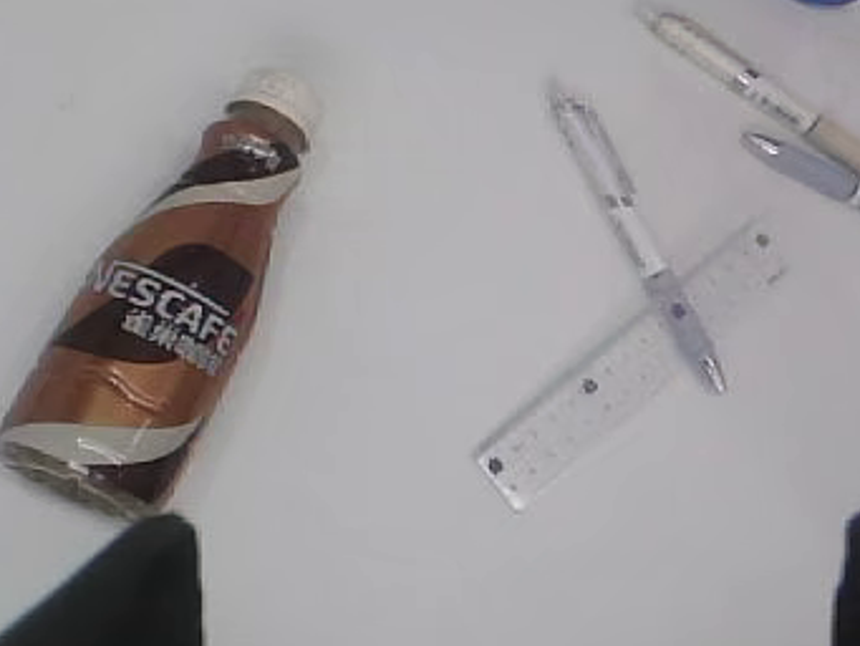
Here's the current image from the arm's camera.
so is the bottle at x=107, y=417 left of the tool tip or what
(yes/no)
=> Yes.
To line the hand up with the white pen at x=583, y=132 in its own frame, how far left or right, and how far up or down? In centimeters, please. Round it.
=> Right: 3cm, down: 6cm.
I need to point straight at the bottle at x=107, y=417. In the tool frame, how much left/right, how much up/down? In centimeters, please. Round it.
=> Left: 13cm, down: 11cm.
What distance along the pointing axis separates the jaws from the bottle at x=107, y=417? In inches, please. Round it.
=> 9in.
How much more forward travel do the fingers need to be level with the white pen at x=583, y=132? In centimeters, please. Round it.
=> 41cm.
